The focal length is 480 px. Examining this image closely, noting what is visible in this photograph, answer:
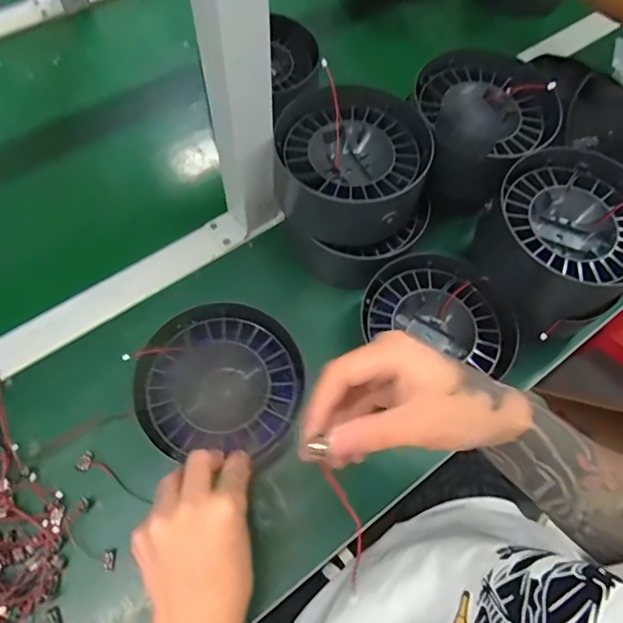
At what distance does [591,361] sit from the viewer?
1.352 meters

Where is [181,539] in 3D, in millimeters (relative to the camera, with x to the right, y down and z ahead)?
(-79, 138, 290)

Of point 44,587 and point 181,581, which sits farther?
point 44,587

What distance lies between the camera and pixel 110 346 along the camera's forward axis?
47.0cm

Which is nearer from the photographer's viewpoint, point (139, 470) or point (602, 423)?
point (139, 470)

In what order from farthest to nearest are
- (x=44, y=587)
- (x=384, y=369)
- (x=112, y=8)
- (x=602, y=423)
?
(x=602, y=423), (x=112, y=8), (x=44, y=587), (x=384, y=369)

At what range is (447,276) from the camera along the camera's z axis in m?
0.471

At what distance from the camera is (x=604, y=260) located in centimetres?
40.8

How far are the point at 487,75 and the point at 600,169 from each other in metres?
0.150

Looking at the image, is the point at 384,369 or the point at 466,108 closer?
the point at 384,369

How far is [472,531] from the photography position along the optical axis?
0.504 meters

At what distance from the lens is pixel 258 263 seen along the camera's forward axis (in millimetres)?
505

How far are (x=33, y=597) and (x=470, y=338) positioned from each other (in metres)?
0.418

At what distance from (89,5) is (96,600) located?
0.750 m

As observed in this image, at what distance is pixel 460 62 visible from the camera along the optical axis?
1.611 feet

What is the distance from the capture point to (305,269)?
499 millimetres

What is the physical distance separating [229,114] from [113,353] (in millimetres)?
250

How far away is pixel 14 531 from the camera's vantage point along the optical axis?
1.279 ft

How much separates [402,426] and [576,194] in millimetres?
310

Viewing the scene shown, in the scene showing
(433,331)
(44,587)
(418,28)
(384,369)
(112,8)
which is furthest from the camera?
(418,28)

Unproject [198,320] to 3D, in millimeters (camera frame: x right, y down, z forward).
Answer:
(-100, 8, 426)

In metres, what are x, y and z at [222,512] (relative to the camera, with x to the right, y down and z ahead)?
(-0.055, 0.125, 0.298)

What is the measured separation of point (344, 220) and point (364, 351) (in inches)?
7.96
